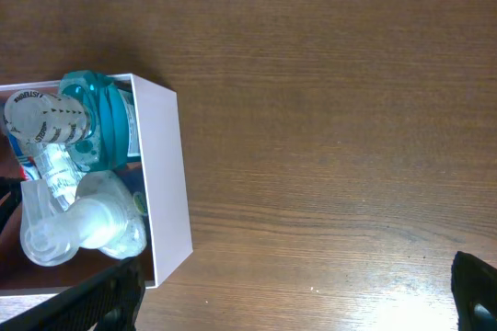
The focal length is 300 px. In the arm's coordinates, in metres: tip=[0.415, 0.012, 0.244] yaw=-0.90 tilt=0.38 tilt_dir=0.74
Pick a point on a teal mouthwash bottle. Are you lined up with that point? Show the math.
Teal mouthwash bottle: at (81, 118)
Where the gripper would land: (293, 184)
Offset right in the image ≈ -0.139 m
Offset up in the image ≈ 0.059 m
Image right, in the arm's axes = (cos(yaw), sin(yaw)) = (cos(-0.90), sin(-0.90)) = (0.622, -0.783)
Image up, in the arm's axes = (-sin(yaw), cos(yaw)) = (0.783, 0.622)
Move = offset right × image right + offset up × image up = -0.139 × (0.622, -0.783) + 0.059 × (0.783, 0.622) = (-0.040, 0.146) m
Target = tip + move = (0.415, 0.012) + (-0.040, 0.146) = (0.375, 0.158) m
Length of the move = √((-0.040)² + 0.146²) = 0.151 m
Lined up (within 0.02 m)? 0.151 ≥ 0.02, so no
